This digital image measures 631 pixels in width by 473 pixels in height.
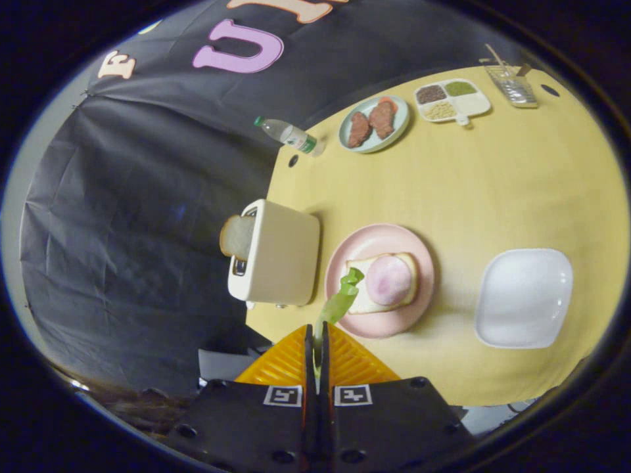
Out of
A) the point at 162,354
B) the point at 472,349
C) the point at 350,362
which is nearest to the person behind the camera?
the point at 350,362

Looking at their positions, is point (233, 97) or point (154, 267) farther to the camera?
point (154, 267)

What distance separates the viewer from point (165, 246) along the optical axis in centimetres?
75.4

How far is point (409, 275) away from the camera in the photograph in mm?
294

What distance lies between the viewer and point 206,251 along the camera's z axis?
0.868 meters

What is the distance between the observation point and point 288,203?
65.9cm

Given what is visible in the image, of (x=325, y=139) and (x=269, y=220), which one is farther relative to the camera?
(x=325, y=139)

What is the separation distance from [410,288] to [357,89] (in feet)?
2.431

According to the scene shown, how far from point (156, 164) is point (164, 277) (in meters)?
0.558

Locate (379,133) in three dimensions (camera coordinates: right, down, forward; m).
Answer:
(0.139, -0.263, 0.413)

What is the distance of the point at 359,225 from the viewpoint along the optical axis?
425mm

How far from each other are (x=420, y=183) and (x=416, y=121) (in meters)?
0.185

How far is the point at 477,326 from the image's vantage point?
204mm

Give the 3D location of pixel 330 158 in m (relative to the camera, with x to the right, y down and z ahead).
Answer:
(0.041, -0.245, 0.555)

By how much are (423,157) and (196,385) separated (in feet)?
5.090

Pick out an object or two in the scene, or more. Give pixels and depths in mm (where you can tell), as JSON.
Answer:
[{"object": "leafy greens", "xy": [342, 295]}, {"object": "yellow table", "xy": [487, 177], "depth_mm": 248}, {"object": "water bottle", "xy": [290, 136]}, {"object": "white tray", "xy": [523, 295]}, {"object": "cream toaster", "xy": [283, 256], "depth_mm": 422}, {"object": "pink plate", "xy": [401, 240], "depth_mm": 332}]

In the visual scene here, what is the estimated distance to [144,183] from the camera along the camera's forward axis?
66.3 cm

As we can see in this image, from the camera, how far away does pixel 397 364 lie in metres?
0.278
